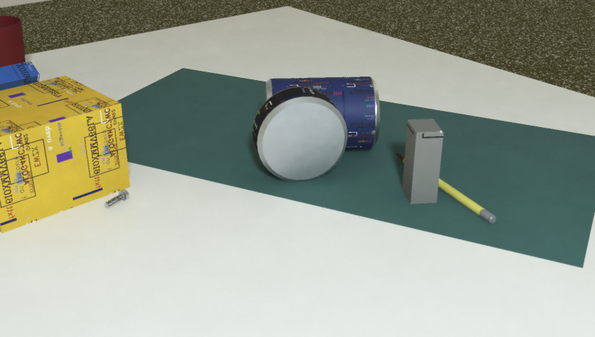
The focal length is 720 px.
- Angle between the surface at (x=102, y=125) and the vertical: 0°
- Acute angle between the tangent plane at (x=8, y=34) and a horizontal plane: 88°
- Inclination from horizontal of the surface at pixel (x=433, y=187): 90°
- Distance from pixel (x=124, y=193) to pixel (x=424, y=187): 0.266 m
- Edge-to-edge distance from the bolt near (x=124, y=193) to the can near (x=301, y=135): 0.121 m
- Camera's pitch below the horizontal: 26°
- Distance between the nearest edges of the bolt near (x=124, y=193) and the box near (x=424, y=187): 0.248 m
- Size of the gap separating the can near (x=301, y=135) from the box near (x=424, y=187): 0.056 m
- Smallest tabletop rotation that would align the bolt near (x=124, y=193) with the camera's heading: 31°
